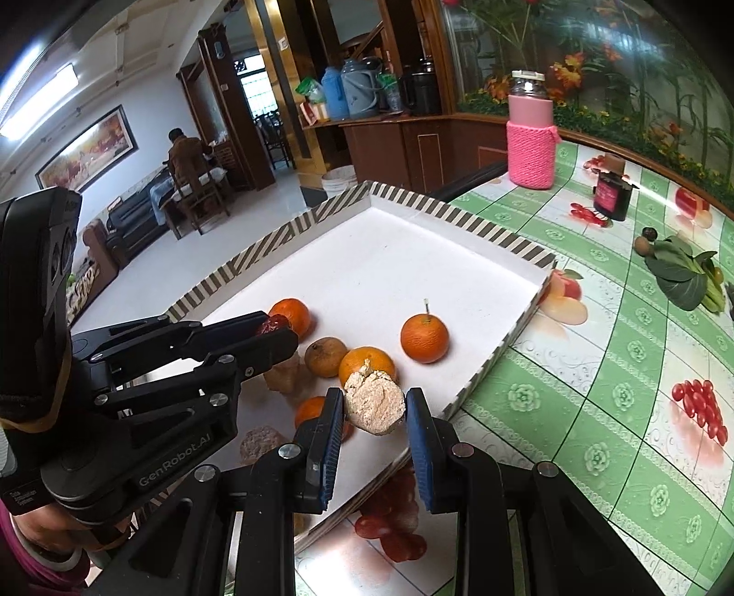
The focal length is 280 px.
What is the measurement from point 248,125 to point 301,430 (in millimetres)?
3863

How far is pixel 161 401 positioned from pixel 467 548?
0.365ft

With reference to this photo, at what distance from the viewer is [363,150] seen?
1.367 metres

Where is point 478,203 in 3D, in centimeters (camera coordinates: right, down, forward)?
(14.3, -16.1, 32.8)

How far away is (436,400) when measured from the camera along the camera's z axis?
6.62 inches

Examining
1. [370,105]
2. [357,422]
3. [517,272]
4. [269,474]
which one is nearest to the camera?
[269,474]

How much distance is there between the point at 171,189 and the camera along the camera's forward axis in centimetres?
242.9

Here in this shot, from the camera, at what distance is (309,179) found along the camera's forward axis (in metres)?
2.035

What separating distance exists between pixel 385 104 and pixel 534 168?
1.301 metres

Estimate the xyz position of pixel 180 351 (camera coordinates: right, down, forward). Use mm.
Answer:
(-105, 14, 131)

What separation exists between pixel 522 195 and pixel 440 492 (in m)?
0.413

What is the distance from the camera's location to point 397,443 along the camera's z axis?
0.509 feet

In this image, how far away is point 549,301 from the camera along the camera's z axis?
20.4cm

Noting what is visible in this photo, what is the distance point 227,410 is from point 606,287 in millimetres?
306

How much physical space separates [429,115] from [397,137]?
20.0 centimetres

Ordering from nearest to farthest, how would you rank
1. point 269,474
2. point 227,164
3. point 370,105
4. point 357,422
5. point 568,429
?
point 269,474 < point 357,422 < point 568,429 < point 370,105 < point 227,164

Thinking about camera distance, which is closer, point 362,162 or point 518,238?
point 518,238

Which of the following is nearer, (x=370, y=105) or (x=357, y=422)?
(x=357, y=422)

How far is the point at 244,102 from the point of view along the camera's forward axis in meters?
2.394

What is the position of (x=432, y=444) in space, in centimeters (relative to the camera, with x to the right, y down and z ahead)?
(2.0, 3.7, 8.2)

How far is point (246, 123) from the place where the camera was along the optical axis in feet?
8.466

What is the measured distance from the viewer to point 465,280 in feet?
0.751

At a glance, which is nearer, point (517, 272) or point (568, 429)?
point (568, 429)
